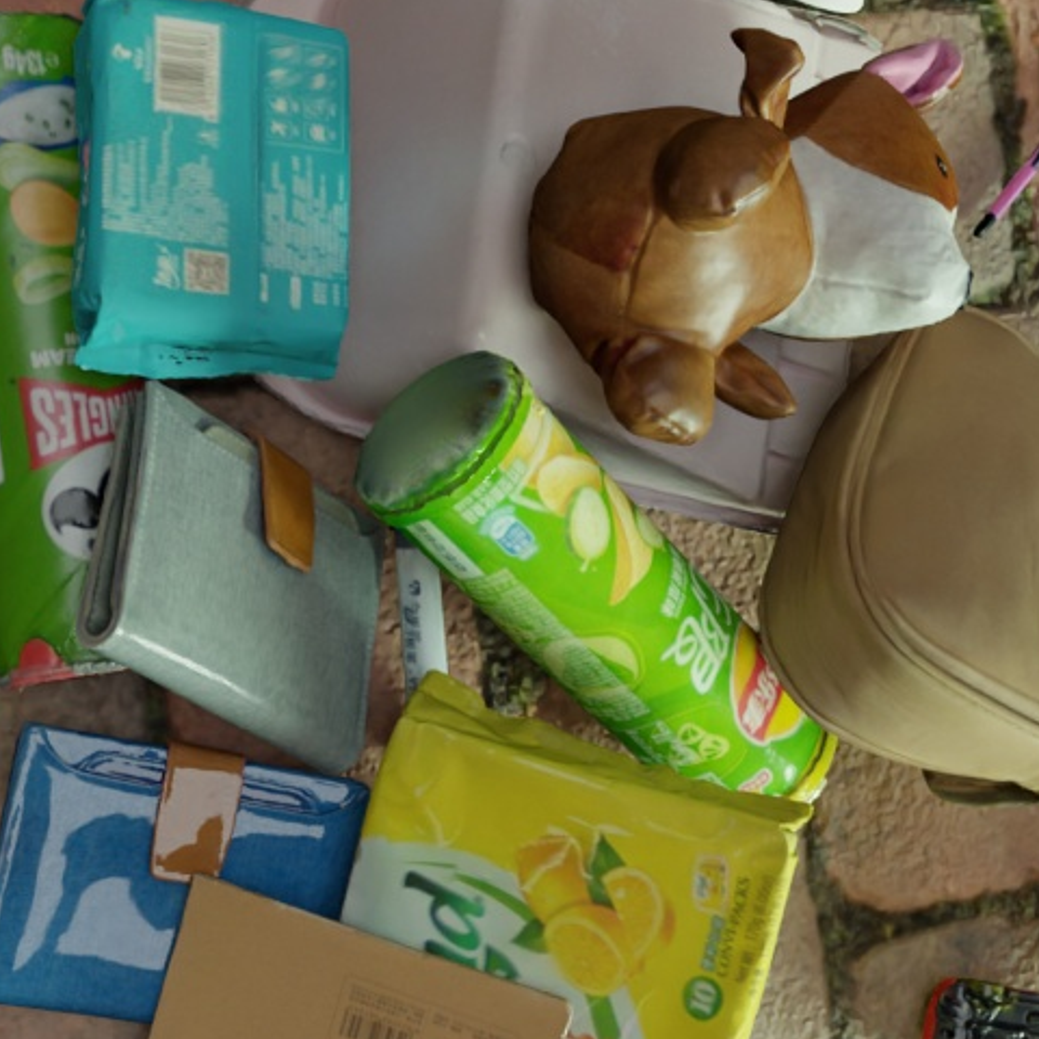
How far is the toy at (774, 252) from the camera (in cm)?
72.2
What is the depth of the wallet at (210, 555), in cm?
70.6
